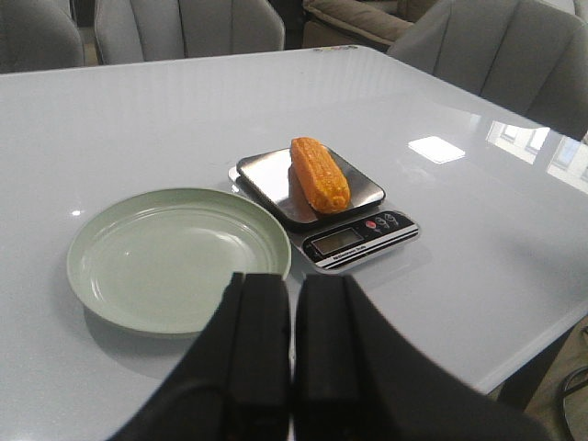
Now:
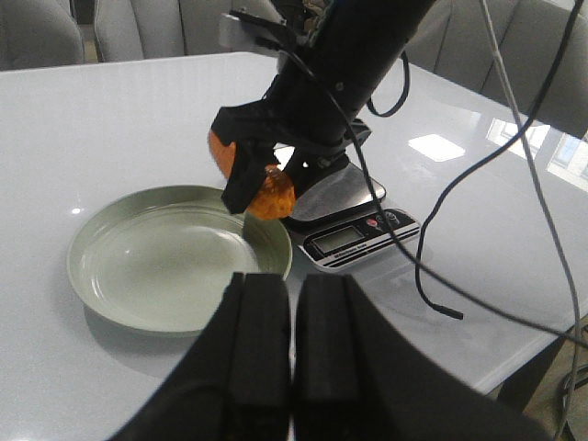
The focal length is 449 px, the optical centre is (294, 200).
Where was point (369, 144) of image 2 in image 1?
[369, 146]
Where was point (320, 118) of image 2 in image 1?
moved
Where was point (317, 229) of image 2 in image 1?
[316, 231]
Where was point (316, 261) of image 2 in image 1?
[315, 263]
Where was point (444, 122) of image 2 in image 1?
[443, 124]
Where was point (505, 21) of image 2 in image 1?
[505, 22]
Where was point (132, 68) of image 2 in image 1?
[132, 70]
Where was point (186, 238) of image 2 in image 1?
[186, 240]
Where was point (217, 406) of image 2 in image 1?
on the gripper
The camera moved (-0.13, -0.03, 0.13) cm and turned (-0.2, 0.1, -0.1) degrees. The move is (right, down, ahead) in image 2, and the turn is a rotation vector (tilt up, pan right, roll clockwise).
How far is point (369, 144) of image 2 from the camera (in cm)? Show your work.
In image 1: (369, 146)
Lens distortion: small
Corrected for the turn = (369, 146) rotated by (0.2, -0.1, 0.1) degrees = (368, 145)
Shift in x = 368 - 369 = -1 px, too small to triangulate
Depth ≈ 70.2 cm
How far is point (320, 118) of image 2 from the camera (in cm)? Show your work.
In image 1: it moved, so can't triangulate
Depth ≈ 33.2 cm
